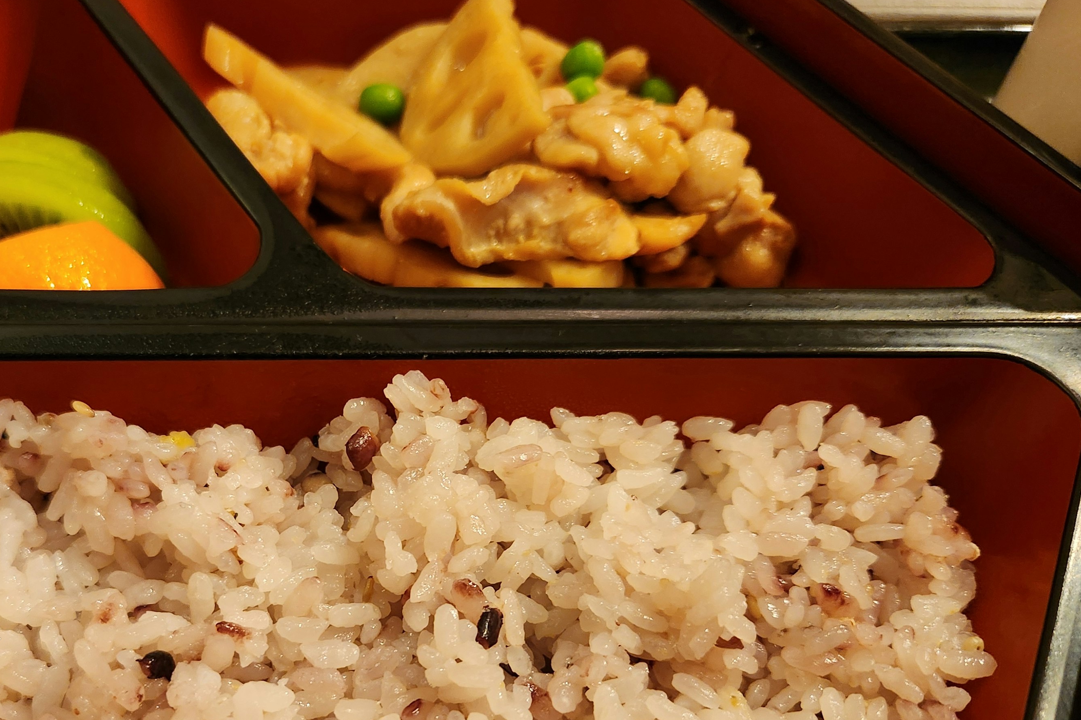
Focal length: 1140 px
- What is the longest measurement of the cooked chicken piece at (510, 215)?
- Estimated 4 cm.
- Let me check the distance from the cooked chicken piece at (510, 215) to the kiwi slice at (27, 208).
- That's roughly 8 cm.
- Give me the depth of the cooked chicken piece at (510, 215).
- It's about 18 cm away.
